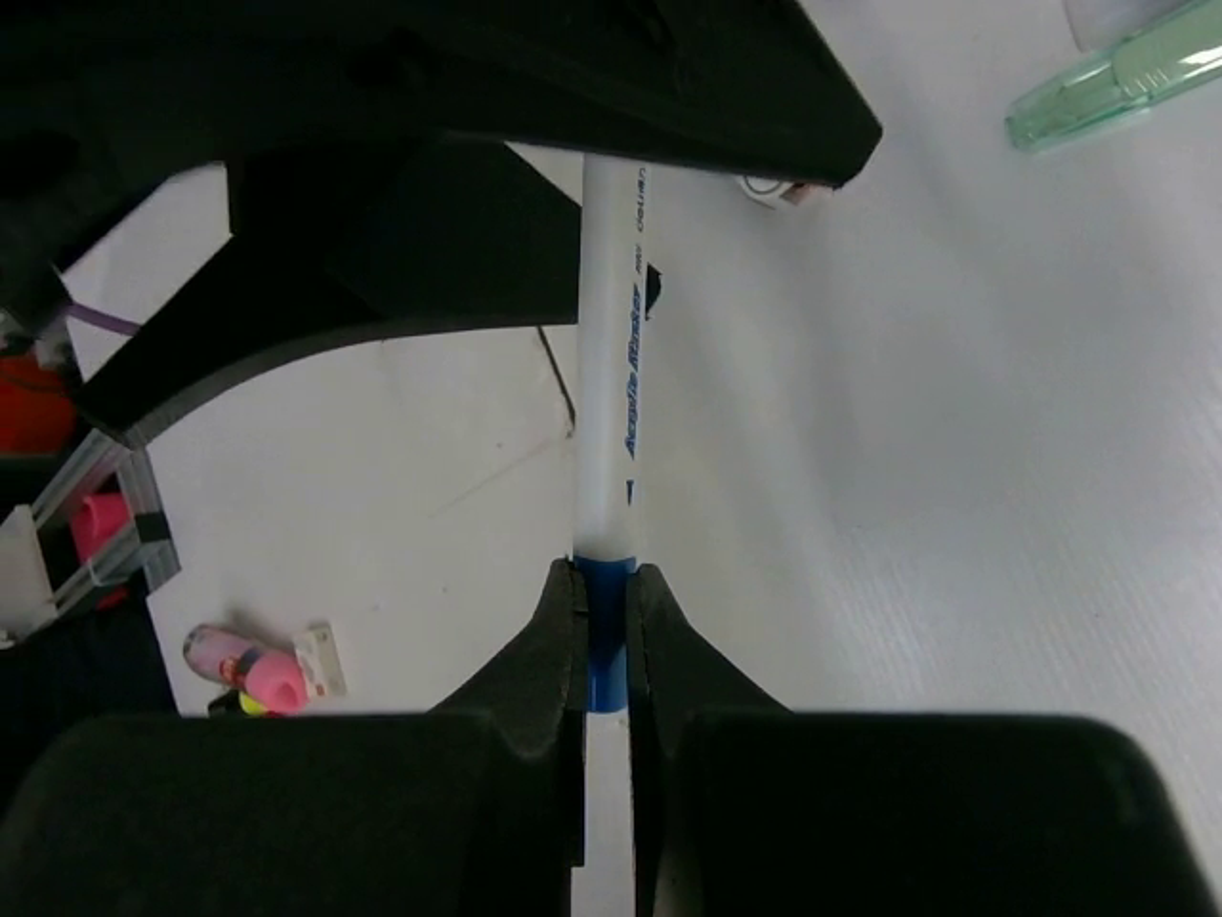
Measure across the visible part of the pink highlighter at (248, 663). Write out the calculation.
Physical span ≈ 3.6 cm
Opposite edges: (237, 687), (258, 645)
Span in the image = √((258 − 237)² + (687 − 645)²) = 47 px
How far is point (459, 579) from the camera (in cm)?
49.5
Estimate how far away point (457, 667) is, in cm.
50.5
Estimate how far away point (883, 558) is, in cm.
33.4
